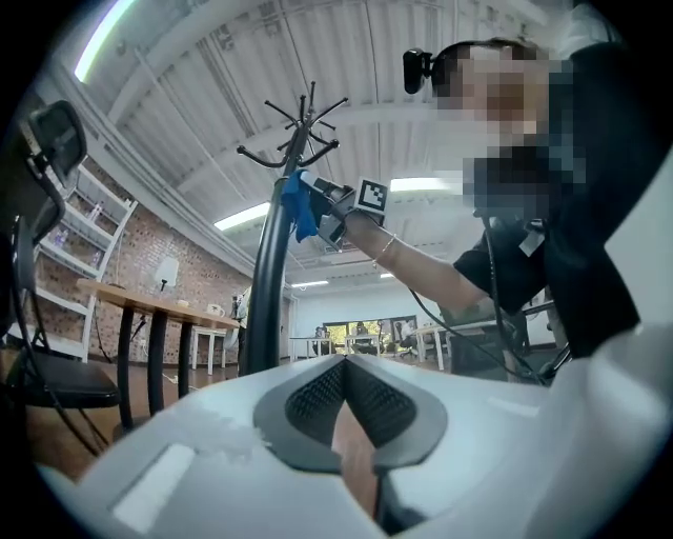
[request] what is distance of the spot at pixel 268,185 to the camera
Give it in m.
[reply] That's 2.28 meters.
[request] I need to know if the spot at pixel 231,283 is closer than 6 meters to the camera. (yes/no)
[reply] Yes
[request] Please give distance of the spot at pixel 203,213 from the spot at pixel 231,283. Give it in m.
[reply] Just about 1.75 meters.
